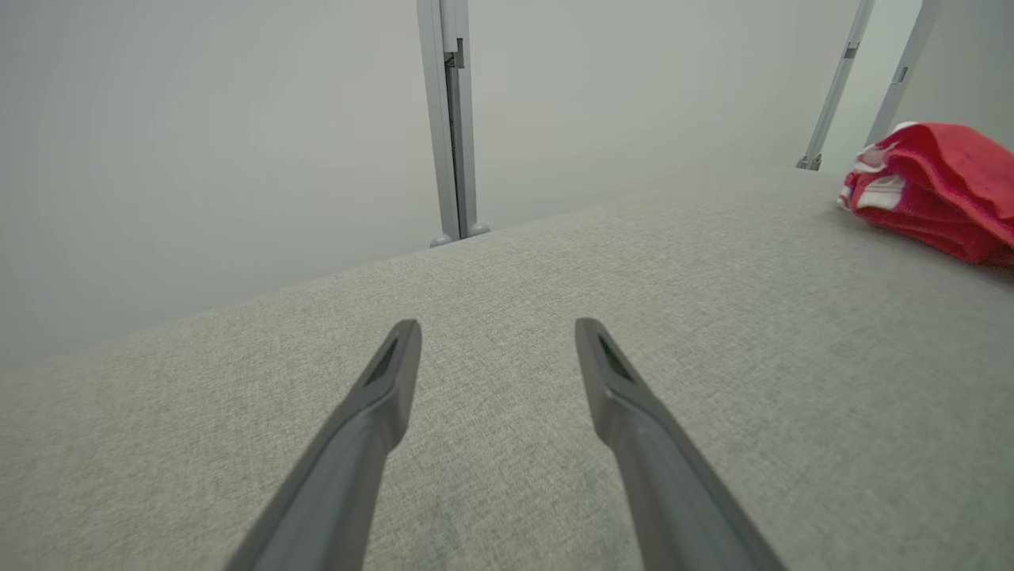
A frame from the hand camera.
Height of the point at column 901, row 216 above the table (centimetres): 2
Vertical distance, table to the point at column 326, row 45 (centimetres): 14
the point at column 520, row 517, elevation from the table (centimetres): 0
